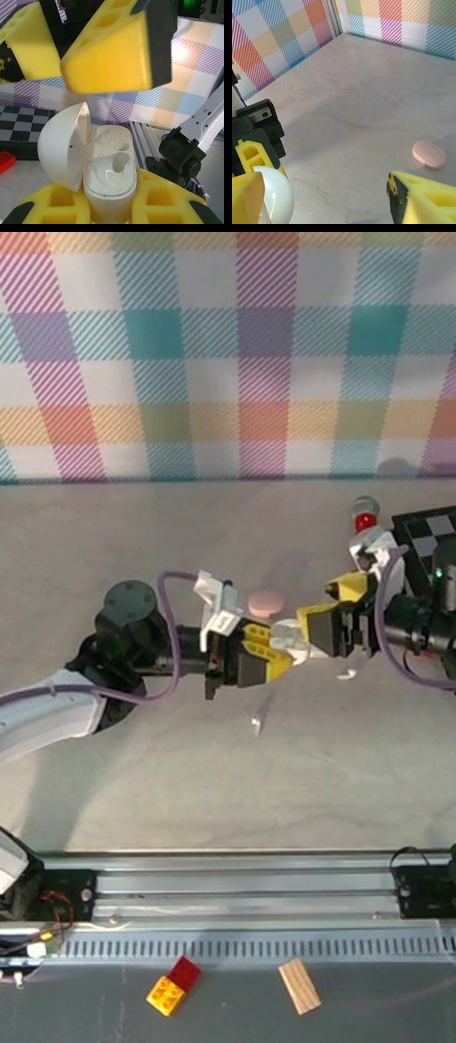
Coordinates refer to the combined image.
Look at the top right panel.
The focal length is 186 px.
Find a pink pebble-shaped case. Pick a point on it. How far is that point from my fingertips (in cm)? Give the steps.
Where the fingertips would meet: at (325, 181), depth ≈ 9.3 cm
Pink pebble-shaped case: at (429, 154), depth ≈ 34.5 cm
Forward = object depth − fingertip depth = 34.5 − 9.3 = 25.2 cm
Right of the fingertips ≈ 20.0 cm
Down from the fingertips ≈ 4.6 cm
Straight-line distance = √(forward² + right² + down²) = √(25.2² + 20.0² + 4.6²) = 32.5 cm
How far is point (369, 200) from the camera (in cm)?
34.9
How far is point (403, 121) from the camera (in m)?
0.438
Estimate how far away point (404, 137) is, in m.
0.411
